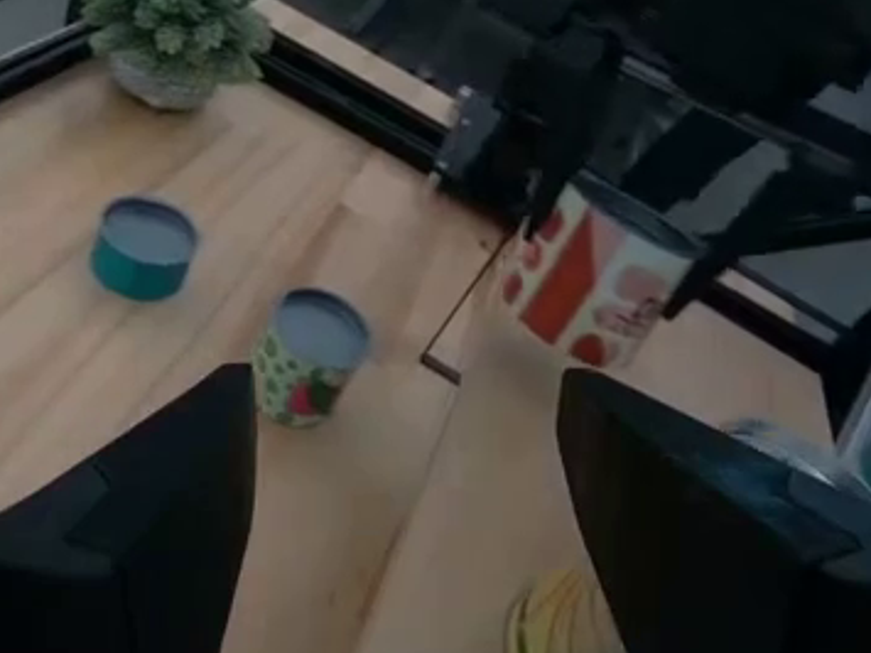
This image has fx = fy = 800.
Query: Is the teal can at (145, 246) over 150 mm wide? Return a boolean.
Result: False
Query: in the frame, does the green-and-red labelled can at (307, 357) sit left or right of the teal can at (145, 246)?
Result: Right.
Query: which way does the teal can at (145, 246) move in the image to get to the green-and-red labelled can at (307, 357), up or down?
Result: Down.
